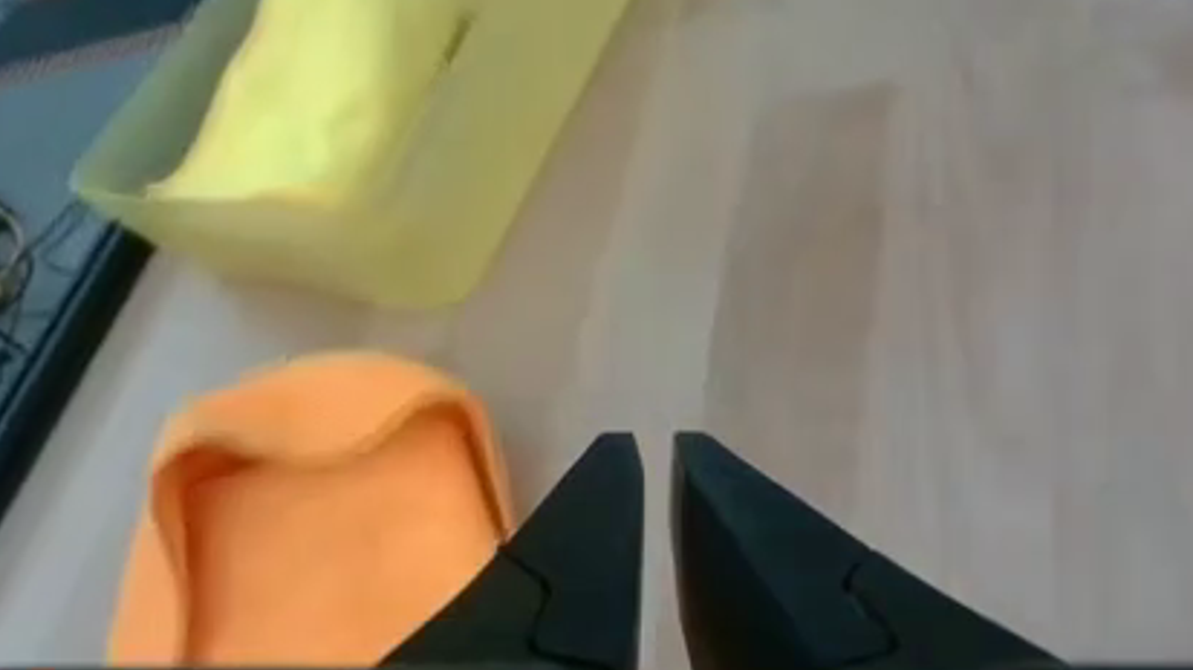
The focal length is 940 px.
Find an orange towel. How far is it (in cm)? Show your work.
Pixel: (327, 512)
Endpoints: (148, 509), (506, 509)
Apparent span = 506 − 148 = 358 px
Physical span ≈ 10.2 cm
Depth = focal length × physical span / apparent span = 940 × 10.2 / 358 = 26.8 cm
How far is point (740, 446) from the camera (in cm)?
26.4
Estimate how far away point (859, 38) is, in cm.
33.3
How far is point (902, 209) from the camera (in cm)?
28.5
